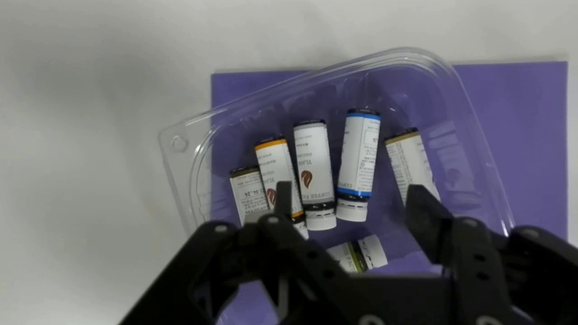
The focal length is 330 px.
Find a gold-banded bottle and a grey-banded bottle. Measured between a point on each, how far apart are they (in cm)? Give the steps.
Gold-banded bottle: pixel (408, 158), depth: about 22.3 cm
Grey-banded bottle: pixel (316, 149), depth: about 22.9 cm
Gap in the image plane: about 6.2 cm
Depth gap = 22.9 - 22.3 = 0.6 cm
Distance = sqrt(gap in the image plane^2 + depth gap^2) = sqrt(6.2^2 + 0.6^2) = 6.2 cm
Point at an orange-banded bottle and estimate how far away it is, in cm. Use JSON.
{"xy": [274, 167], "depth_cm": 23.2}
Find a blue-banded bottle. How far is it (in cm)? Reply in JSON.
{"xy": [359, 153], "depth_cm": 22.6}
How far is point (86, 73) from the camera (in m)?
0.286
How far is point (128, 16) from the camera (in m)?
0.281
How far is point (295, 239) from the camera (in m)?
0.109
